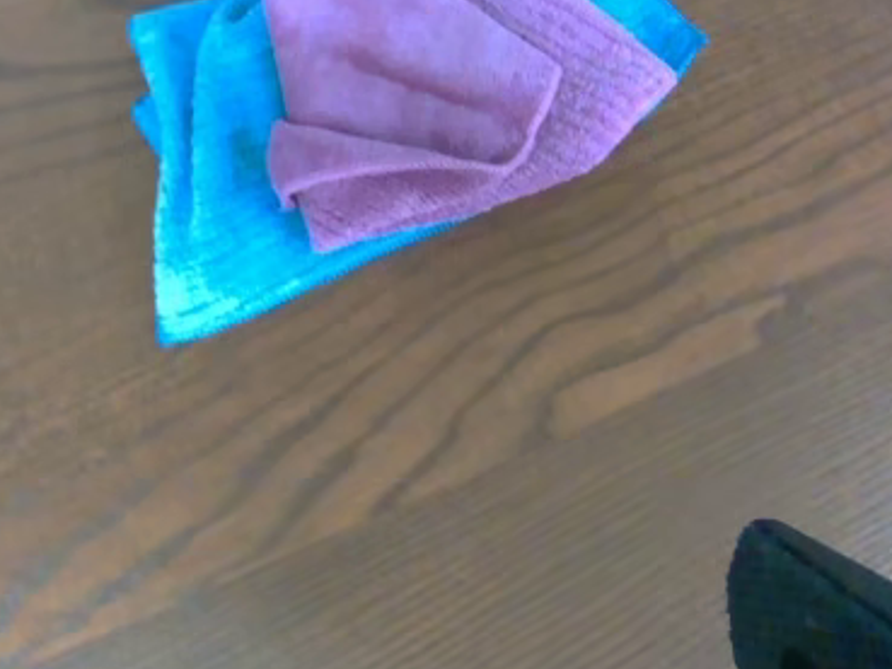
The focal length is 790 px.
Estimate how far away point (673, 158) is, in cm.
35.7
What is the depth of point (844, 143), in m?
0.361
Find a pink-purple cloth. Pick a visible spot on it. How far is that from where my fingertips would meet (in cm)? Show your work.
Where the fingertips would meet: pixel (339, 579), depth ≈ 9.5 cm
Pink-purple cloth: pixel (470, 80), depth ≈ 31.9 cm
Forward = object depth - fingertip depth = 31.9 - 9.5 = 22.4 cm
Right of the fingertips ≈ 5.3 cm
Down from the fingertips ≈ -12.1 cm
Distance = √(forward² + right² + down²) = √(22.4² + 5.3² + (-12.1)²) = 26.0 cm
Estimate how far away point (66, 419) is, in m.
0.318
